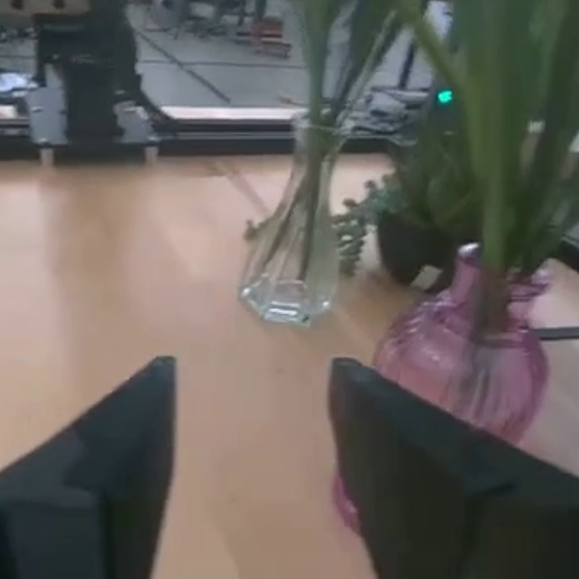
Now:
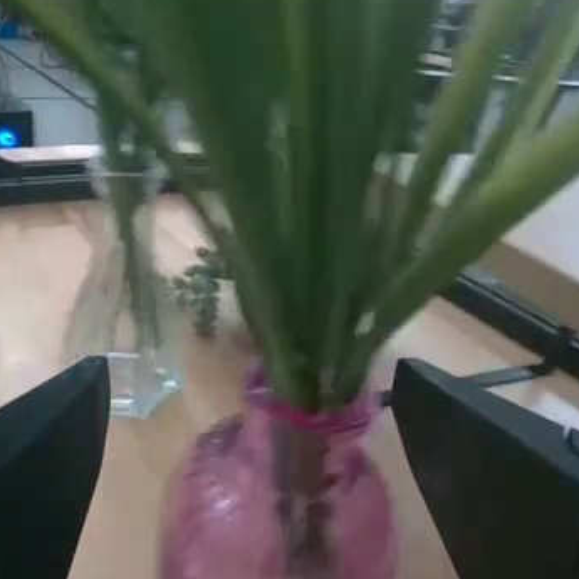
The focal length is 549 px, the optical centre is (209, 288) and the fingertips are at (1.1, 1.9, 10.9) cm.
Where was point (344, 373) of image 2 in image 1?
[532, 254]
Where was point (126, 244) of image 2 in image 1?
[314, 186]
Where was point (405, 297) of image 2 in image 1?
out of view
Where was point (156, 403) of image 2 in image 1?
[315, 317]
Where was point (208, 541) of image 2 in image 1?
[421, 366]
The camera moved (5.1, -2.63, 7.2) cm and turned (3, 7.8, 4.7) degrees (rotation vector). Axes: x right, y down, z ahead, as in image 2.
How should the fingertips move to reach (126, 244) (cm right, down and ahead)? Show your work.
Match in image 1: (314, 186)
Lens distortion: small
Corrected for the turn = (314, 186) rotated by (-3, -7.8, -4.7) degrees = (230, 212)
Shift in x = 230 - 126 = 104 px
Pixels from centre = 230 - 209 = 21 px
Depth = (focal length * move right - pixels from centre * move ahead) / shift = (549 * 5.1 - 21 * 7.2) / 104 = (2799.9 - 151.2) / 104 = 2648.7 / 104 = 25.5 cm
Right of the camera = (x - centre x) * depth / focal length = (126 - 209) * 25.5 / 549 = -3.9 cm
Down from the camera = (y - centre y) * depth / focal length = (244 - 288) * 25.5 / 549 = -2.0 cm
Offset = (right, down, depth) - fingertips = (-3.9, -2.0, 25.5) - (1.1, 1.9, 10.9) = (-5.0, -3.9, 14.6) cm
Between the fingers? no
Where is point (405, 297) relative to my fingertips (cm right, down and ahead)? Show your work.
Match in image 1: out of view, so can't triangulate
Depth: about 9.3 cm
Right of the camera = (x - centre x) * depth / focal length = (405 - 209) * 9.3 / 549 = 3.3 cm
Down from the camera = (y - centre y) * depth / focal length = (297 - 288) * 9.3 / 549 = 0.2 cm
Offset = (right, down, depth) - fingertips = (3.3, 0.2, 9.3) - (1.1, 1.9, 10.9) = (2.2, -1.7, -1.6) cm
Between the fingers? no
